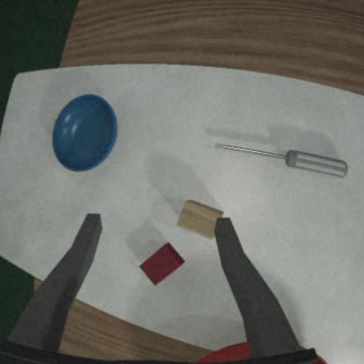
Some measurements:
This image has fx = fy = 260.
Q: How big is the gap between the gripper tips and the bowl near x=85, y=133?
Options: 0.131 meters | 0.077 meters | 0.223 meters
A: 0.223 meters
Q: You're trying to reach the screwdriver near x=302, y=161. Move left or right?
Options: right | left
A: right
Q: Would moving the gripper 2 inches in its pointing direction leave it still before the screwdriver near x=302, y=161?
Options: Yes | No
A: Yes
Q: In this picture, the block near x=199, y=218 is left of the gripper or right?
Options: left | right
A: right
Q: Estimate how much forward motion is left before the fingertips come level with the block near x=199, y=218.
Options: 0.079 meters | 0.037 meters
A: 0.079 meters
